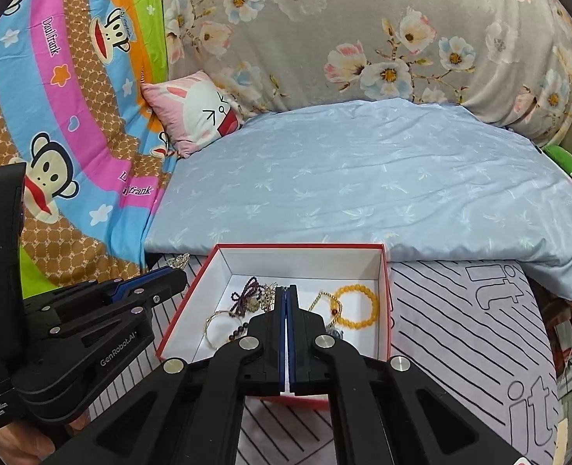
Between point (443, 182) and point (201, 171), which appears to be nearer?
point (443, 182)

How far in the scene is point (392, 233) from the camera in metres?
0.319

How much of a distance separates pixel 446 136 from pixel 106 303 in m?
0.848

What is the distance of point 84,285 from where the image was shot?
0.417 ft

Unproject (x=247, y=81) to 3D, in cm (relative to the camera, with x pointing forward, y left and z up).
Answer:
(89.6, 16.9, 66.0)

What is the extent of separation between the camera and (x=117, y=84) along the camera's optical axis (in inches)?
19.75

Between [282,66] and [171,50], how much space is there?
1.592 feet

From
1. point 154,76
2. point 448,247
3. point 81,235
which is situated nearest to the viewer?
point 448,247

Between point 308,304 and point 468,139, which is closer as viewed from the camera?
point 308,304

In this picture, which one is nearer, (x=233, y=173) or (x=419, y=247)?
(x=419, y=247)

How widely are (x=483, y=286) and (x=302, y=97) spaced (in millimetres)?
965

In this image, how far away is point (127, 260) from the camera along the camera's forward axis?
0.421 metres

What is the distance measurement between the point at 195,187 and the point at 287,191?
25.7 centimetres

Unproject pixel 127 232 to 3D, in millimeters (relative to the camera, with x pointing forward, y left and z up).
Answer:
(443, 345, 1)

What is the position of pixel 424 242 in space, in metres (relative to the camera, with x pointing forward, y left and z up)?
(0.300, -0.195, -0.014)

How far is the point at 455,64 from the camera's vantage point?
1.970ft

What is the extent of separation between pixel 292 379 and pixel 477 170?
59.6cm

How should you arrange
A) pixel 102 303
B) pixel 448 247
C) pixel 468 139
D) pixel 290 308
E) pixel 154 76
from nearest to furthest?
1. pixel 290 308
2. pixel 102 303
3. pixel 448 247
4. pixel 468 139
5. pixel 154 76

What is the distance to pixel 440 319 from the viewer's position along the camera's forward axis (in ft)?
0.775

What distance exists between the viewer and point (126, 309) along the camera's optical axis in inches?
4.28

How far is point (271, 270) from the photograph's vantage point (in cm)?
34.3

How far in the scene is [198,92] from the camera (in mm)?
795

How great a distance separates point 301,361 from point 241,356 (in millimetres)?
20
